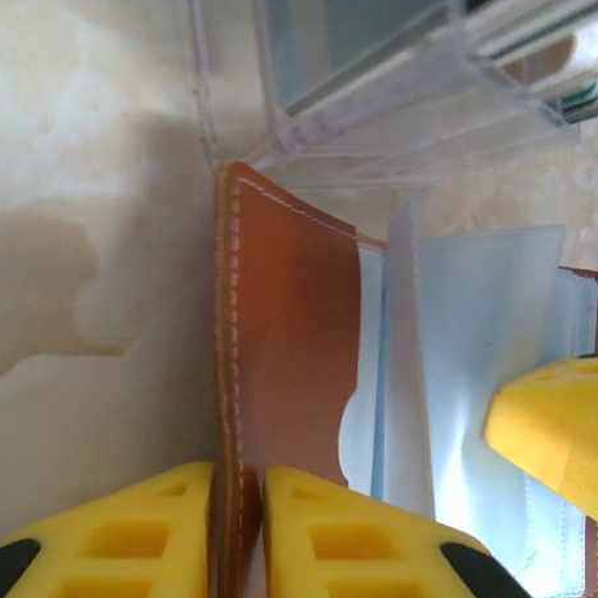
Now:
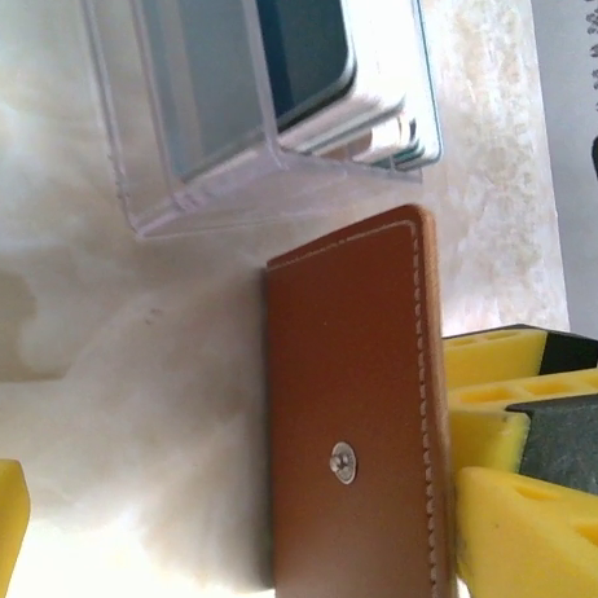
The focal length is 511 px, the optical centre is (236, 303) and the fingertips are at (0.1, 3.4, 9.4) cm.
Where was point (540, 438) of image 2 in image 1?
out of view
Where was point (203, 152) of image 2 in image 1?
[330, 64]
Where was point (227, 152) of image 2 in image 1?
[368, 58]
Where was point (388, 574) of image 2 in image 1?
out of view
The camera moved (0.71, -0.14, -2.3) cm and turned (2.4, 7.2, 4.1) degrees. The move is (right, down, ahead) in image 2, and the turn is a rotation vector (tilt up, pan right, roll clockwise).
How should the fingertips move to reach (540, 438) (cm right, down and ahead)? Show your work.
Same point in image 1: out of view, so can't triangulate
Depth ≈ 9.0 cm
Right of the camera = (x - centre x) · depth / focal length = (540 - 236) · 9.0 / 511 = 5.4 cm
Down from the camera = (y - centre y) · depth / focal length = (438 - 303) · 9.0 / 511 = 2.4 cm
From the fingertips = (right, down, depth) - fingertips = (5.4, 2.4, 9.0) - (0.1, 3.4, 9.4) = (5.3, -1.0, -0.4) cm
Between the fingers? no
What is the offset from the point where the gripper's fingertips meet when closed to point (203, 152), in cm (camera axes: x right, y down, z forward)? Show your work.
Same point in image 1: (330, 64)
Lens distortion: small
Without the rotation = (330, 64) rotated by (-2.4, -7.2, -4.1) degrees = (248, 89)
Shift in y = 89 - 152 = -63 px
Pixels from centre = 89 - 303 = -214 px
Depth = (focal length · move down - pixels from centre · move ahead) / shift = (511 · (-0.14) - (-214) · (-2.3)) / (-63) = (-71.54 - 492.2) / (-63) = -563.74 / (-63) = 8.9 cm
Right of the camera = (x - centre x) · depth / focal length = (203 - 236) · 8.9 / 511 = -0.6 cm
Down from the camera = (y - centre y) · depth / focal length = (152 - 303) · 8.9 / 511 = -2.6 cm
From the fingertips = (right, down, depth) - fingertips = (-0.6, -2.6, 8.9) - (0.1, 3.4, 9.4) = (-0.7, -6.0, -0.5) cm
Between the fingers? no
